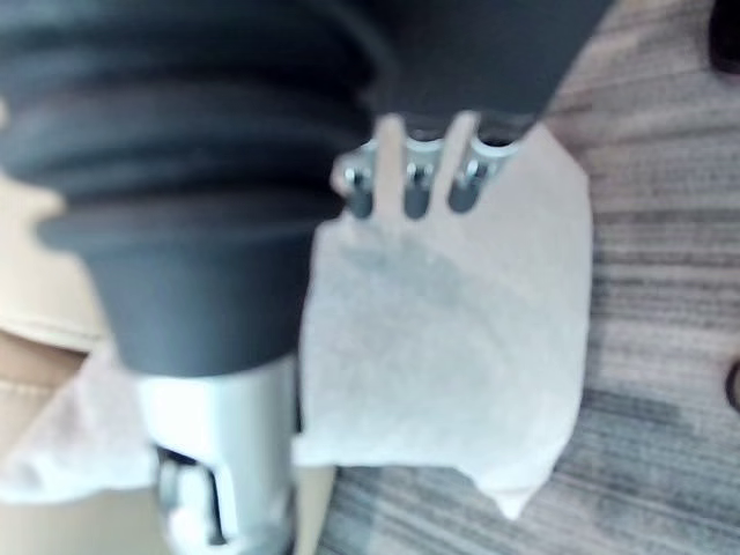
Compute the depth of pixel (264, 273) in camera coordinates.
0.052 m.
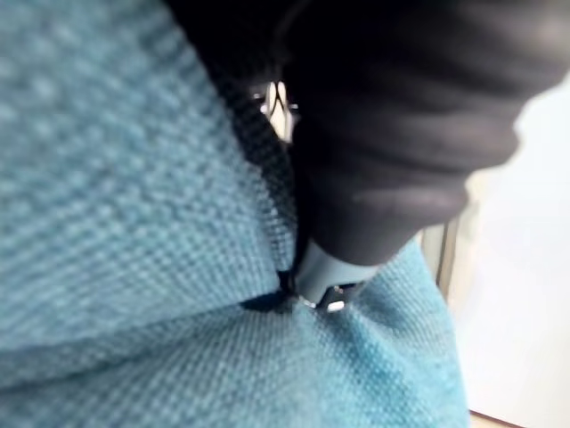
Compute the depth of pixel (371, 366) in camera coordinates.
0.087 m.
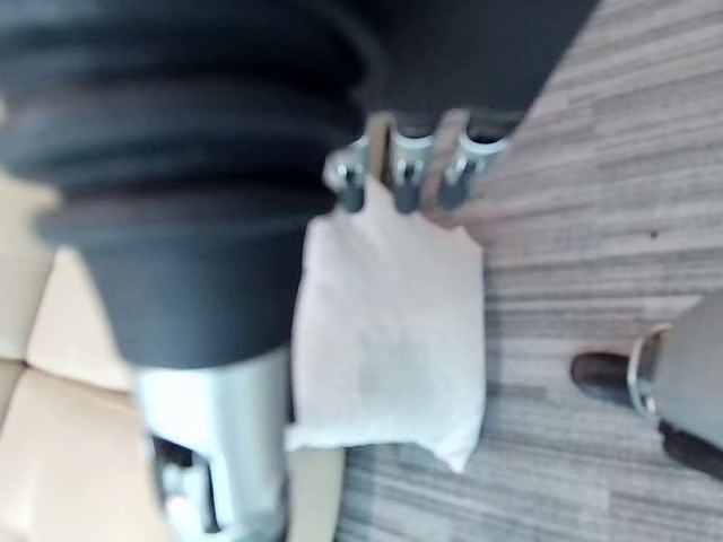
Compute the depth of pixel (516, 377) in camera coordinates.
0.605 m.
